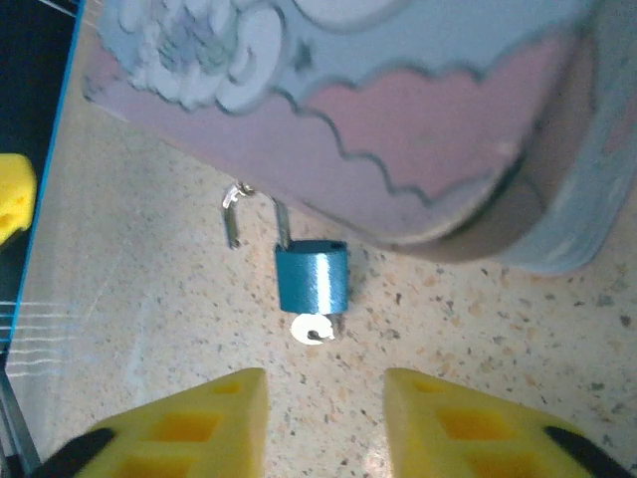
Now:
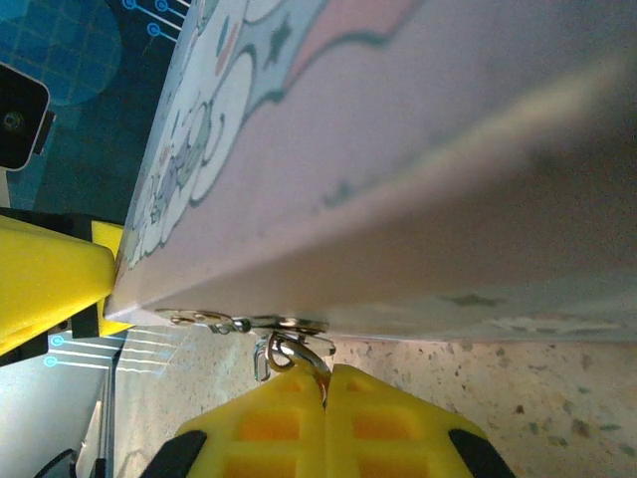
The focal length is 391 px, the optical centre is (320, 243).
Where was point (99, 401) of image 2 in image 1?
out of view
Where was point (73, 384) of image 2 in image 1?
out of view
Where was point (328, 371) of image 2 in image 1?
on the gripper
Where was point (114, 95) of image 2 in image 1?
out of view
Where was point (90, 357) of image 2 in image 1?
out of view
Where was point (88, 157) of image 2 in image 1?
out of view
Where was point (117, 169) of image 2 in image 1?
out of view
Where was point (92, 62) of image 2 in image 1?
out of view
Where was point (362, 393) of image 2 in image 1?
on the gripper
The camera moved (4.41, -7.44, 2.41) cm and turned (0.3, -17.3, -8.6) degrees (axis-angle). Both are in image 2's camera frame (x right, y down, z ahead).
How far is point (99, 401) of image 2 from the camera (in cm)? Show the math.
Same point in image 1: out of view, so can't triangulate
Estimated depth ≈ 64.7 cm
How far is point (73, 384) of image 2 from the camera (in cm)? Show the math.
Same point in image 1: out of view, so can't triangulate
Estimated depth ≈ 64.3 cm
